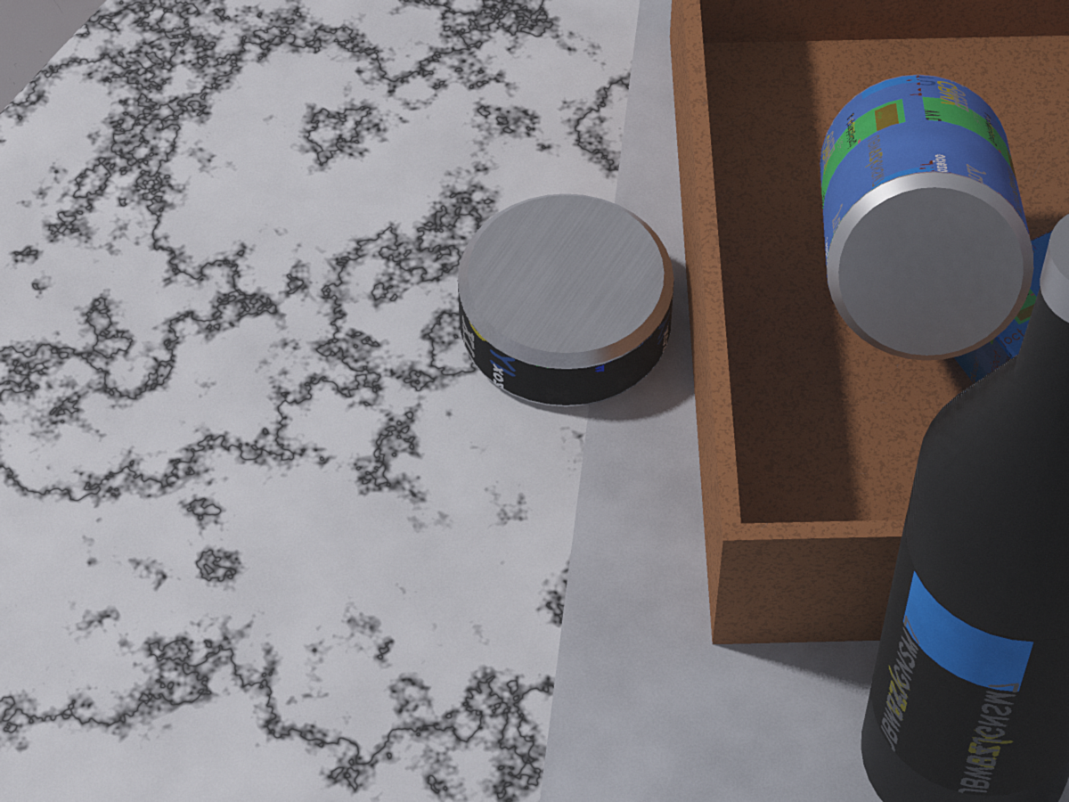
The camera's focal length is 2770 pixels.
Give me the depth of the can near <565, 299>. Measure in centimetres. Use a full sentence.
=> The camera is separated from the can near <565, 299> by 108 cm.
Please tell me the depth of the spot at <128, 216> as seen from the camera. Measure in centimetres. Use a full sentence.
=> The image puts the spot at <128, 216> at a depth of 115 cm.
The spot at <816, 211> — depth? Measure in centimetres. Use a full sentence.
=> Relative to the camera, the spot at <816, 211> sits at a depth of 114 cm.
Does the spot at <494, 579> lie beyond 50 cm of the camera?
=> yes
